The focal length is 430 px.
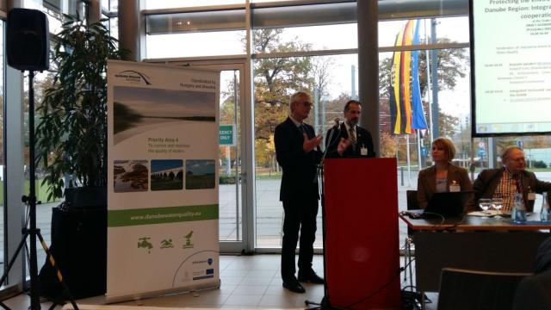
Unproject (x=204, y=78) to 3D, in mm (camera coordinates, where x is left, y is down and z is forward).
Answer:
(618, -663, 3703)

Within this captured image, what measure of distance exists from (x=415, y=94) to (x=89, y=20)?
13.0 ft

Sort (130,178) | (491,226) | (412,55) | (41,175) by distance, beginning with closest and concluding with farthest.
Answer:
(491,226), (130,178), (41,175), (412,55)

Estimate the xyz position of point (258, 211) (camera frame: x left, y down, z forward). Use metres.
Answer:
(0.21, 0.70, 5.30)

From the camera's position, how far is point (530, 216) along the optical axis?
311 centimetres

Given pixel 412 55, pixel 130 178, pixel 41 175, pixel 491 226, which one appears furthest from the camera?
pixel 412 55

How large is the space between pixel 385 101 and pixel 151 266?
3.16m

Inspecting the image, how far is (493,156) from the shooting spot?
189 inches

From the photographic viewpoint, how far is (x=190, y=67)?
3.63 m

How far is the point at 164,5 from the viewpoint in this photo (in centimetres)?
538

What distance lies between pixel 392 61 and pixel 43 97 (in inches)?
149

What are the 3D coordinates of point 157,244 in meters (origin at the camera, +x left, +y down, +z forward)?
(0.96, 0.72, 3.45)

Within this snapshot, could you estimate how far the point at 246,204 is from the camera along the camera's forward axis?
520 cm

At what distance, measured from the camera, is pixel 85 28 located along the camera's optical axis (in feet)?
13.5

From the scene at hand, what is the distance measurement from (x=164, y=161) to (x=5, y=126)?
5.06 feet

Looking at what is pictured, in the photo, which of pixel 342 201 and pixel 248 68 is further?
pixel 248 68

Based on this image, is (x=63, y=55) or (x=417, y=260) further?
(x=63, y=55)

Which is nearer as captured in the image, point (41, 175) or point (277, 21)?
point (41, 175)

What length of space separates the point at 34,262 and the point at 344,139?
228 cm

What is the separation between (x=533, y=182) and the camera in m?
3.66

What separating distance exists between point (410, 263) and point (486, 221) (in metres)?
0.83

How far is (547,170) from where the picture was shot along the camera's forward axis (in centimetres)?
459

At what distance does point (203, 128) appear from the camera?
367cm
